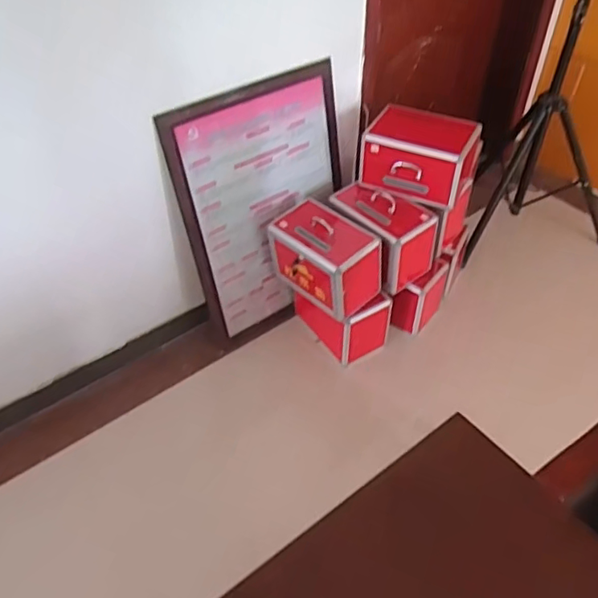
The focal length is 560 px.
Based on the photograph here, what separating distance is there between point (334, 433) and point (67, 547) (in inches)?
33.89

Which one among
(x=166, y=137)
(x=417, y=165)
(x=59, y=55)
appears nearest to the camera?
(x=59, y=55)

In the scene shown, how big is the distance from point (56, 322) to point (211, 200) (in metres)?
0.520

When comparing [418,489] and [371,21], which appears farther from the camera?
[371,21]

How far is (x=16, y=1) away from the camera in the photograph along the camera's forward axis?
1.021m

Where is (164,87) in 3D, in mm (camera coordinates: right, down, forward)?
(-332, -522, 1373)

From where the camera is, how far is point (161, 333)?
5.475ft

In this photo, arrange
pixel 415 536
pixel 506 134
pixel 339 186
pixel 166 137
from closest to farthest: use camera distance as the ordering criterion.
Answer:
pixel 415 536
pixel 166 137
pixel 339 186
pixel 506 134

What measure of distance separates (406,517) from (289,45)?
4.193ft

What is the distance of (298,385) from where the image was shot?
6.047 feet

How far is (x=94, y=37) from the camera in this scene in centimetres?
119.2

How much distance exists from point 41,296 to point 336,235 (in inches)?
30.76

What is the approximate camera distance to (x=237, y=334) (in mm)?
1749

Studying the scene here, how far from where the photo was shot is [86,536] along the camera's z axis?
1.600 meters

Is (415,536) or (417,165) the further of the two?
(417,165)

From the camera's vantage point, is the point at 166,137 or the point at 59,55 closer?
the point at 59,55

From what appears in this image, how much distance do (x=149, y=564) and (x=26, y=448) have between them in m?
0.517

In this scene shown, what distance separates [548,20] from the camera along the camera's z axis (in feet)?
6.886

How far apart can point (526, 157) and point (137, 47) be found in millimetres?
1330

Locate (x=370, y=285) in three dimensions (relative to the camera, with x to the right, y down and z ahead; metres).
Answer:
(0.203, -0.038, 1.591)

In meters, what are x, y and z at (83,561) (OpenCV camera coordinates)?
(-0.618, 0.751, 1.595)

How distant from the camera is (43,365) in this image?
147.8cm

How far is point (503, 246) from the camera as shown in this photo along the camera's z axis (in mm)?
2010
